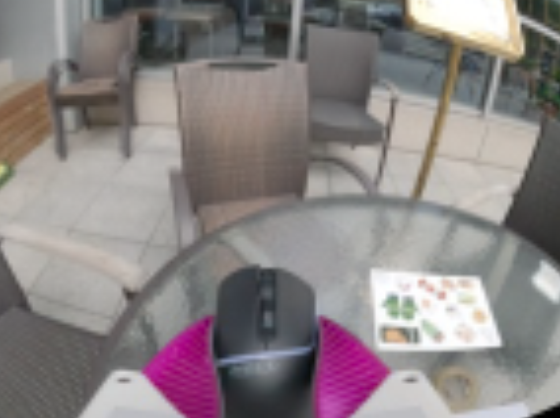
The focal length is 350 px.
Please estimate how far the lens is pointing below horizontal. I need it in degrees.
36
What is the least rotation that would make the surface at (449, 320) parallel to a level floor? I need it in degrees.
1
